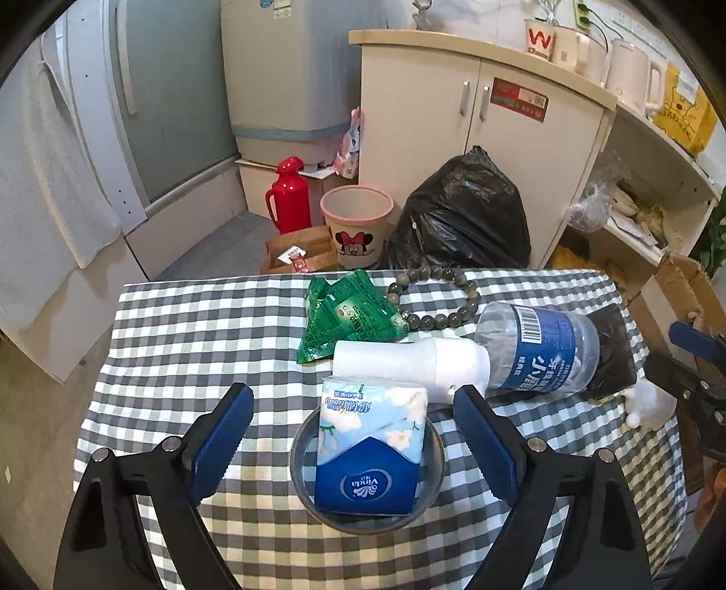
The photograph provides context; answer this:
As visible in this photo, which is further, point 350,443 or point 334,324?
point 334,324

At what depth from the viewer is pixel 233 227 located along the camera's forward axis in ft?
3.787

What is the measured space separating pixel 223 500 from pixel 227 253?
42.15 inches

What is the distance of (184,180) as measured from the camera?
88.9cm

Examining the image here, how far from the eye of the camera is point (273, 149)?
2.841 ft

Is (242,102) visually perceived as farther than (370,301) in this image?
Yes

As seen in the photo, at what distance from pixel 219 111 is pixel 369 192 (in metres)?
0.720

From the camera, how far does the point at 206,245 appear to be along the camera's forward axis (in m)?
1.078

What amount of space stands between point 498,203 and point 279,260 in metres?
0.559

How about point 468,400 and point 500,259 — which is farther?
point 500,259

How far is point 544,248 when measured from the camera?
683 millimetres

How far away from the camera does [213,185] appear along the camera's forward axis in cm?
100.4

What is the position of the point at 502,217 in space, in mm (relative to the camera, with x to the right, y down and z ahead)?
(372, -235, 595)

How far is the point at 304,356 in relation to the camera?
0.627 feet

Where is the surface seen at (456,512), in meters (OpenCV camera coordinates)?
(0.063, 0.121, 0.128)

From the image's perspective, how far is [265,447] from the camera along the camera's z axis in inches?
6.08

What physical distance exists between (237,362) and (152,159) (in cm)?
102.2

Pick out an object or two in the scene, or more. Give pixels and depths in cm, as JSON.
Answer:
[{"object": "worktop", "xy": [182, 327], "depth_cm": 20.2}, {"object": "tissue pack", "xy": [370, 447], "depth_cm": 12.2}, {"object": "grey bowl", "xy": [300, 454], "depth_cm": 14.1}]
